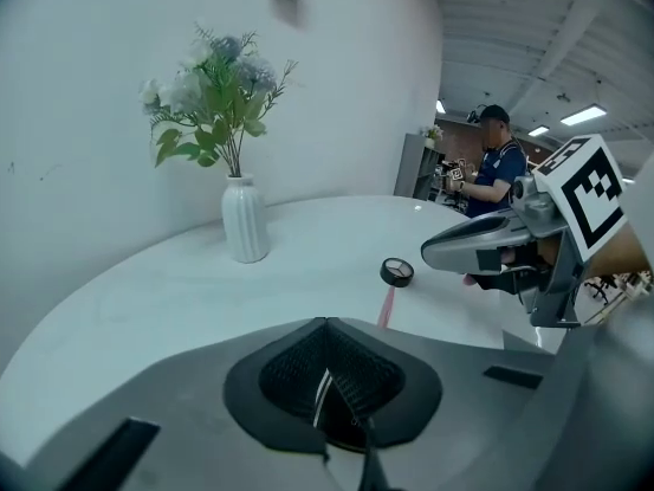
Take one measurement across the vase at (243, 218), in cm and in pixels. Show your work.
Physical size ≈ 5.5 cm
Opposite edges: (224, 221), (264, 216)
Size in pixels = √((264 − 224)² + (221 − 216)²) = 40 px
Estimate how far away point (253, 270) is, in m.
0.25
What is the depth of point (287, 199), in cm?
49.6
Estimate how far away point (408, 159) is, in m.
1.05
